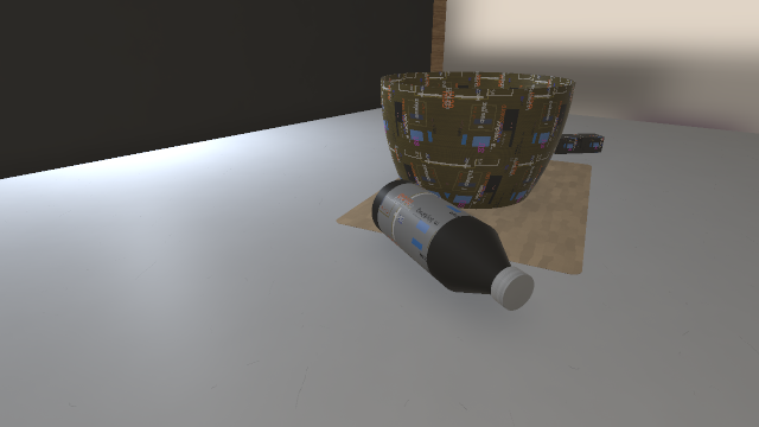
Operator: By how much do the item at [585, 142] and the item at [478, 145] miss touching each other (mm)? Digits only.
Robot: 166
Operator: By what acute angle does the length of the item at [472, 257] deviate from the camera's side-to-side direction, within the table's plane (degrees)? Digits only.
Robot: 64
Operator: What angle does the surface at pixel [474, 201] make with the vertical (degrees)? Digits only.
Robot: 25
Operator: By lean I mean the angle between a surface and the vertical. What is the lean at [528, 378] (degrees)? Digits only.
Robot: 90
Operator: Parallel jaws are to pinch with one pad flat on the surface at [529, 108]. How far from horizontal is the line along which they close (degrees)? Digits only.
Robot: 3
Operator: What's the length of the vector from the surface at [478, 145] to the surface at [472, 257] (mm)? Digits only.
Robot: 194
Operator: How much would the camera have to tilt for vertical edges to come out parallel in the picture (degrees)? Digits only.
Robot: 23
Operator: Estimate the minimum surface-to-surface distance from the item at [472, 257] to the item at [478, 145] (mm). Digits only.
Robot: 59
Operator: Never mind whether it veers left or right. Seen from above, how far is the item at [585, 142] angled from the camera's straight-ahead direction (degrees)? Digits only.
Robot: 82
